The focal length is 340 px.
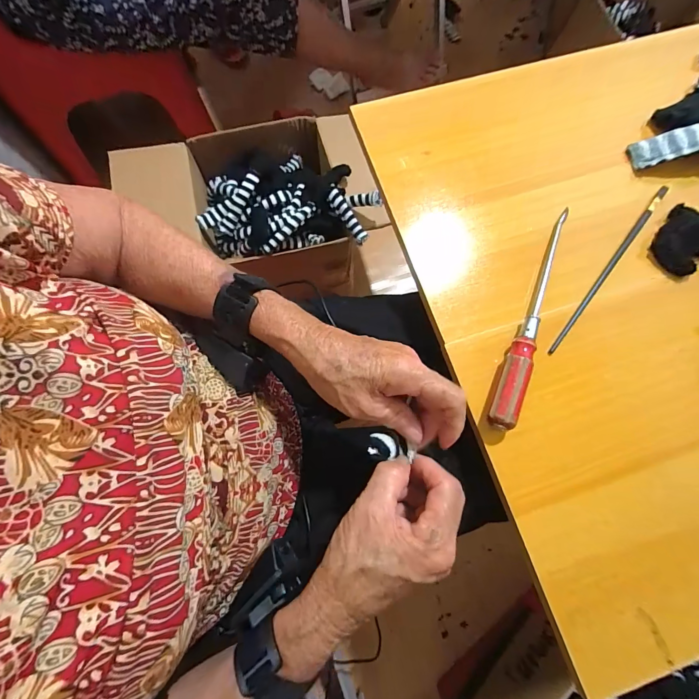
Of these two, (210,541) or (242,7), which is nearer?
(210,541)

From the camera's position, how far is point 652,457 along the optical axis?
30.2 centimetres

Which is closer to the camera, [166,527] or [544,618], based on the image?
[166,527]

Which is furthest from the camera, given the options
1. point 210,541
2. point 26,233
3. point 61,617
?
point 210,541

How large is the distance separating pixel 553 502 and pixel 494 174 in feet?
1.103

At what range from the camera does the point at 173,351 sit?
0.810 feet

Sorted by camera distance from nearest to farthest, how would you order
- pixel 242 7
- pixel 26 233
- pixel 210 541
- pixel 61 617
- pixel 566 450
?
pixel 61 617 < pixel 26 233 < pixel 210 541 < pixel 566 450 < pixel 242 7

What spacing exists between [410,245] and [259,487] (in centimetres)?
27.2

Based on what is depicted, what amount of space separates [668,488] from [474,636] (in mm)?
599

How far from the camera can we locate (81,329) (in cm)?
19.0

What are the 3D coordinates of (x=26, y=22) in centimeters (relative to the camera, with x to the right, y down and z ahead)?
(-57.9, -58.5, 61.0)

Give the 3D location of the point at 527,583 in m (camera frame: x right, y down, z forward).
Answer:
(0.366, 0.482, 0.703)

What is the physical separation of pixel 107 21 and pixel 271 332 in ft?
2.545

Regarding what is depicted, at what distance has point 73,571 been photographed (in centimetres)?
16.7

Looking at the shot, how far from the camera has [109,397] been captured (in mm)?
196

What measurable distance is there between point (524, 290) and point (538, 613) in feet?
2.307

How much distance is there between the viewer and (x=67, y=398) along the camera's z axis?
0.583 feet

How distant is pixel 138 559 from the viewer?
185mm

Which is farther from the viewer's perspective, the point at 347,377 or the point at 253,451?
the point at 253,451

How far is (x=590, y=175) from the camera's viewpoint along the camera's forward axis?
0.380m

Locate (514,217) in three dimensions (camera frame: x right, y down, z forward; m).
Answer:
(0.174, -0.140, 0.361)

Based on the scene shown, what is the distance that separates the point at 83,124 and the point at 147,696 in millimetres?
1148

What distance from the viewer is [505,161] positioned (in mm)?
382
